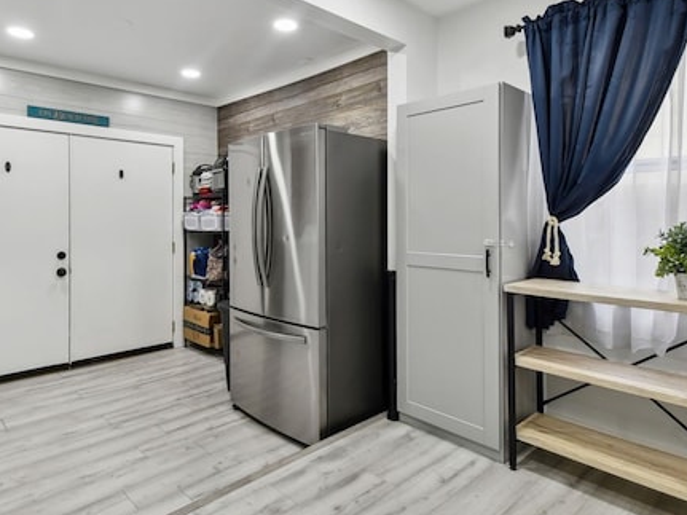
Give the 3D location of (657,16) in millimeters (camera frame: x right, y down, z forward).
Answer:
(1525, -1171, 2232)

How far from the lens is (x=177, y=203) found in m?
5.02

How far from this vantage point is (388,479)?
2.35 meters

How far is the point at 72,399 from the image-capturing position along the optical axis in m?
3.62

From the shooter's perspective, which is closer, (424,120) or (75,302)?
(424,120)

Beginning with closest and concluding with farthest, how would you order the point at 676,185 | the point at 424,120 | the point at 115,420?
the point at 676,185
the point at 424,120
the point at 115,420

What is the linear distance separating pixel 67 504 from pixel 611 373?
263 cm

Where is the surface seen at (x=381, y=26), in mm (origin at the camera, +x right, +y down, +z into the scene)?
(242, -1467, 2910)

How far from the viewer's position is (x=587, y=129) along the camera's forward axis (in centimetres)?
246

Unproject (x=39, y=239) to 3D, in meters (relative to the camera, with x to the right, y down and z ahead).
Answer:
(-2.69, -0.16, 4.11)

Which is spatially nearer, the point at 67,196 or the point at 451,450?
the point at 451,450

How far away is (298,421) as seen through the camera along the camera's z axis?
9.50ft

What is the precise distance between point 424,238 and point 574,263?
0.84 m

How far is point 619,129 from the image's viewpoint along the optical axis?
2.36 metres

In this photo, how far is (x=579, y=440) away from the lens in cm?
236

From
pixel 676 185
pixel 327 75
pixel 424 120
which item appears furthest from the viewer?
pixel 327 75

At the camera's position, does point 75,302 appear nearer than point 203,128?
Yes

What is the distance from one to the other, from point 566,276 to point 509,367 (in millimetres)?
608

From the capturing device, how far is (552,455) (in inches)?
101

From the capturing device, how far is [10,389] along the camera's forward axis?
3843mm

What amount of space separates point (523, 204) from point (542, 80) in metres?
0.72

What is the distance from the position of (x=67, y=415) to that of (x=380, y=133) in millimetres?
3030

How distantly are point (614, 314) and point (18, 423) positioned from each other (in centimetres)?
380
